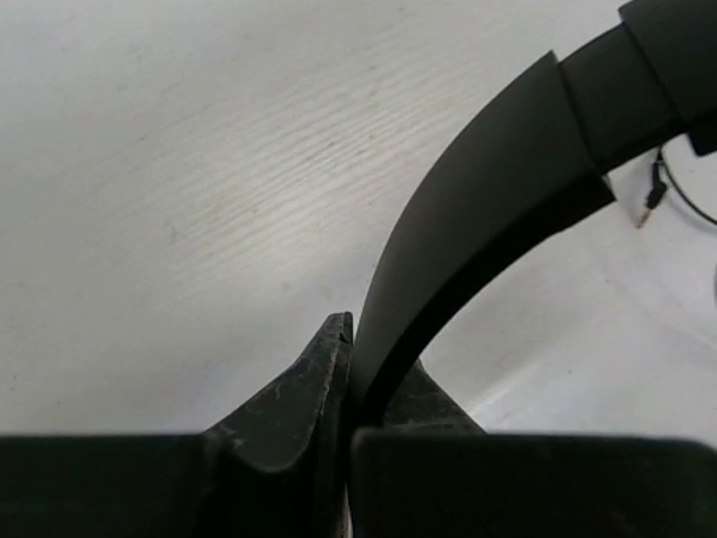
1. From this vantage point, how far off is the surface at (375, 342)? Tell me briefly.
It's 3.4 inches away.
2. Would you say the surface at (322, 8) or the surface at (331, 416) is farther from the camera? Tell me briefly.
The more distant is the surface at (322, 8).
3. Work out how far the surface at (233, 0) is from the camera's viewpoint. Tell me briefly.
Approximately 10.8 inches.
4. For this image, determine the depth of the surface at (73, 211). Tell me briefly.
10.4 inches.
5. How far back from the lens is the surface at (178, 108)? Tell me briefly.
10.7 inches.
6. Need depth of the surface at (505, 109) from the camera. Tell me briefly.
The depth is 3.0 inches.
